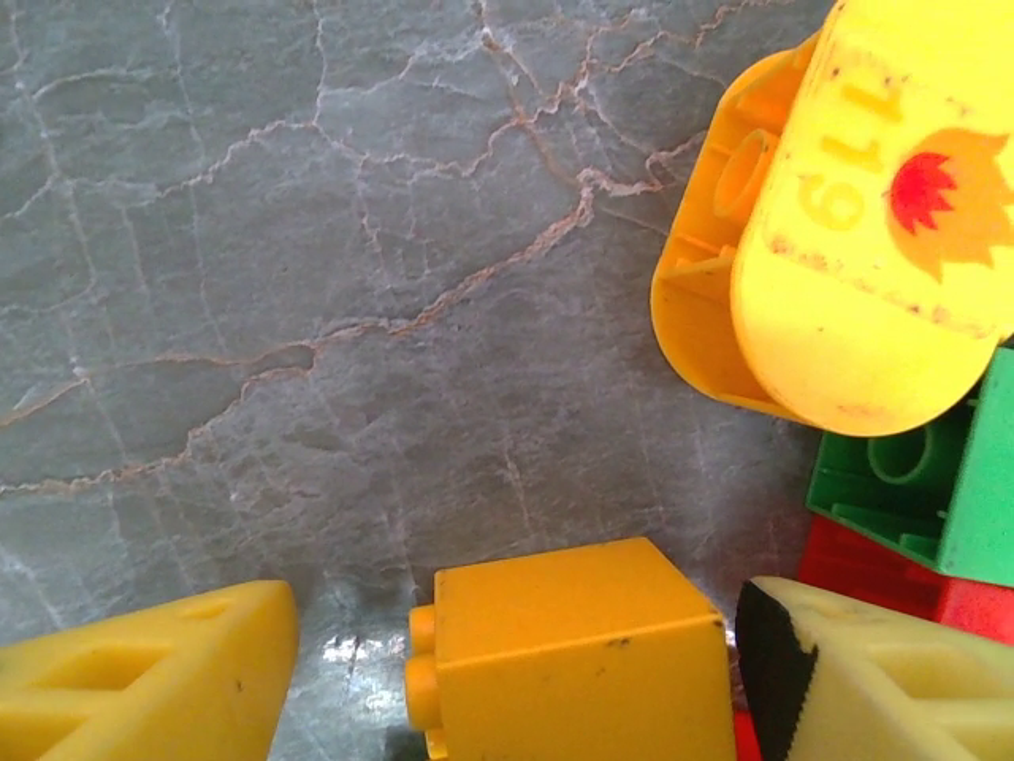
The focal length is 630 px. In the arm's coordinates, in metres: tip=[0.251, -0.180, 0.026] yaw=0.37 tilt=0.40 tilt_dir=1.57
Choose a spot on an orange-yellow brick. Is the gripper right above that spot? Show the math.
Orange-yellow brick: at (579, 658)
Where the gripper would land: (507, 612)
Offset right in the picture ~ 0.007 m
Offset up in the picture ~ 0.002 m
Picture right, in the arm's axes = (cos(yaw), sin(yaw)) = (cos(0.37), sin(0.37)) = (0.932, 0.362)
Picture up, in the arm's axes = (-sin(yaw), cos(yaw)) = (-0.362, 0.932)
Move = offset right * picture right + offset up * picture up = 0.007 * (0.932, 0.362) + 0.002 * (-0.362, 0.932) = (0.006, 0.004) m
Target = tip + move = (0.251, -0.180) + (0.006, 0.004) = (0.257, -0.176) m
Distance to move = sqrt(0.006**2 + 0.004**2) = 0.007 m
Lined up (within 0.02 m)? 0.007 < 0.02, so yes
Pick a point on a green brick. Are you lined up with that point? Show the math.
Green brick: at (935, 476)
Where the gripper would land: (507, 612)
Offset right in the picture ~ 0.065 m
Offset up in the picture ~ 0.019 m
Picture right, in the arm's axes = (cos(yaw), sin(yaw)) = (cos(0.37), sin(0.37)) = (0.932, 0.362)
Picture up, in the arm's axes = (-sin(yaw), cos(yaw)) = (-0.362, 0.932)
Move = offset right * picture right + offset up * picture up = 0.065 * (0.932, 0.362) + 0.019 * (-0.362, 0.932) = (0.054, 0.041) m
Target = tip + move = (0.251, -0.180) + (0.054, 0.041) = (0.305, -0.139) m
Distance to move = sqrt(0.054**2 + 0.041**2) = 0.068 m
Lined up (within 0.02 m)? 0.068 >= 0.02, so no
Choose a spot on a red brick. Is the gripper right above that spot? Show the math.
Red brick: at (880, 579)
Where the gripper would land: (507, 612)
Offset right in the picture ~ 0.059 m
Offset up in the picture ~ 0.002 m
Picture right, in the arm's axes = (cos(yaw), sin(yaw)) = (cos(0.37), sin(0.37)) = (0.932, 0.362)
Picture up, in the arm's axes = (-sin(yaw), cos(yaw)) = (-0.362, 0.932)
Move = offset right * picture right + offset up * picture up = 0.059 * (0.932, 0.362) + 0.002 * (-0.362, 0.932) = (0.054, 0.023) m
Target = tip + move = (0.251, -0.180) + (0.054, 0.023) = (0.305, -0.157) m
Distance to move = sqrt(0.054**2 + 0.023**2) = 0.059 m
Lined up (within 0.02 m)? 0.059 >= 0.02, so no
